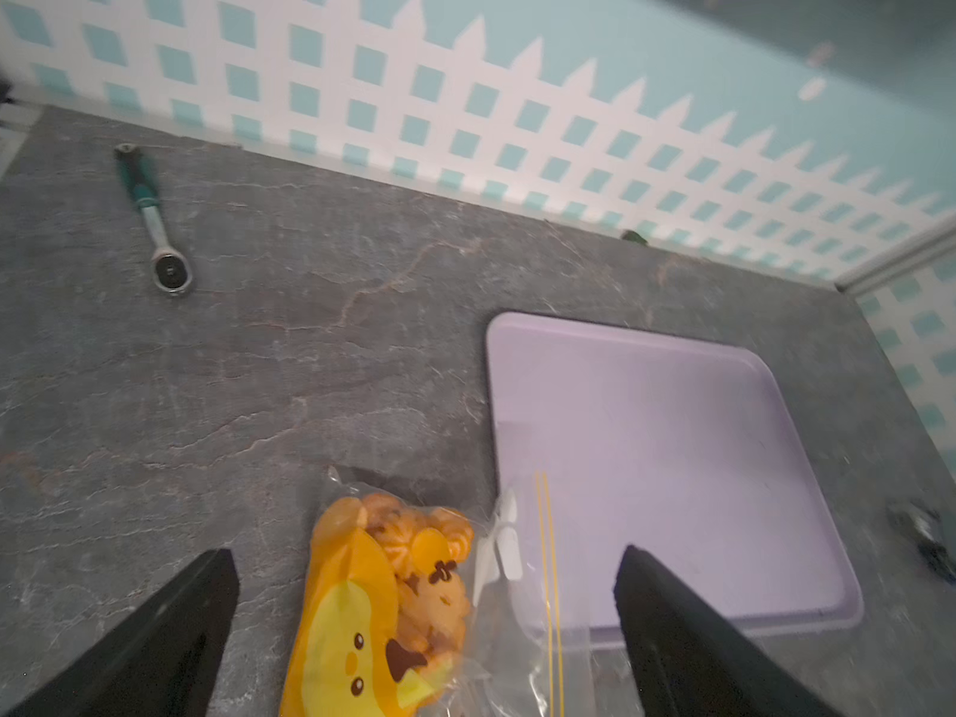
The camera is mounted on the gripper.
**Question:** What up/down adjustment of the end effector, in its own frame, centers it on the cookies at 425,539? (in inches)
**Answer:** 6 in down.

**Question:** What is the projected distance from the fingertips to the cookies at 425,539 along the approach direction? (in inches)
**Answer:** 5 in.

